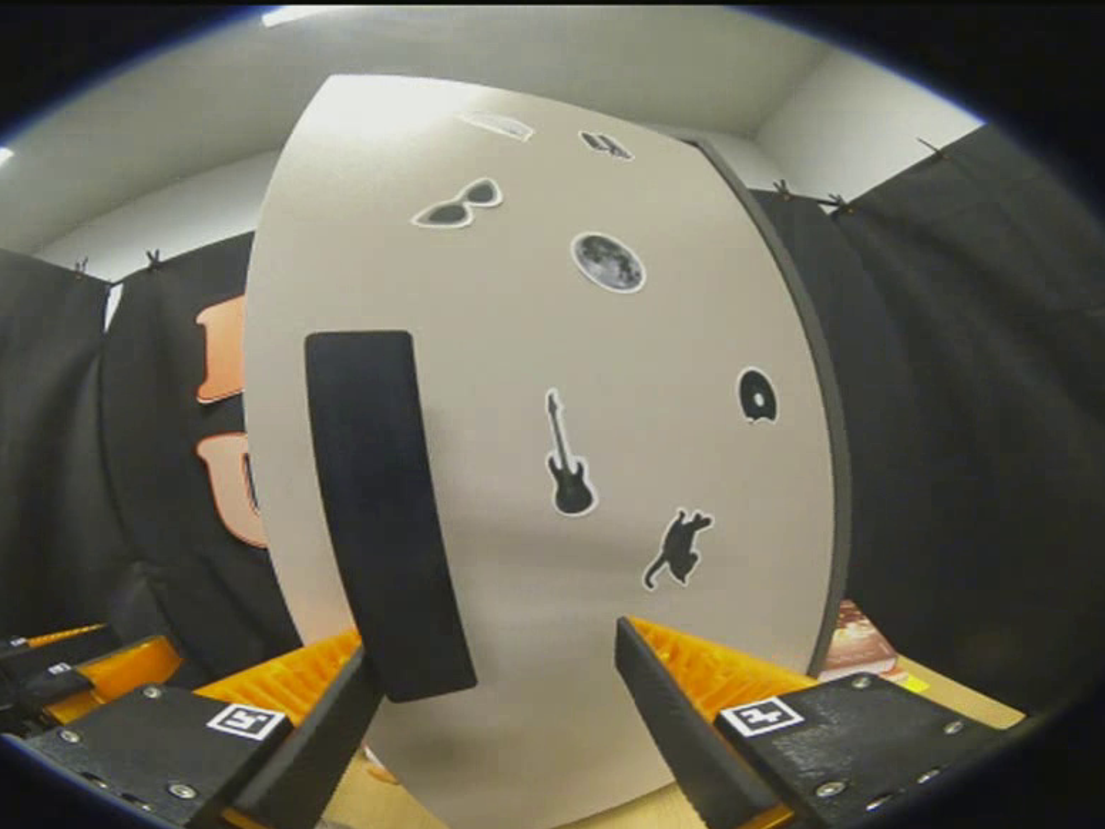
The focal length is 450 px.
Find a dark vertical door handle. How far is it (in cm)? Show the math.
Position in the image: (375, 479)
Edges: (327, 524), (435, 503)
Span in the image = √((435 − 327)² + (524 − 503)²) = 110 px
Actual span ≈ 3.1 cm
Depth = focal length × actual span / span in the image = 450 × 3.1 / 110 = 12.7 cm
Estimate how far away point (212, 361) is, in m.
0.79
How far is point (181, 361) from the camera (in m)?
0.78
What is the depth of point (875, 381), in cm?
94.8
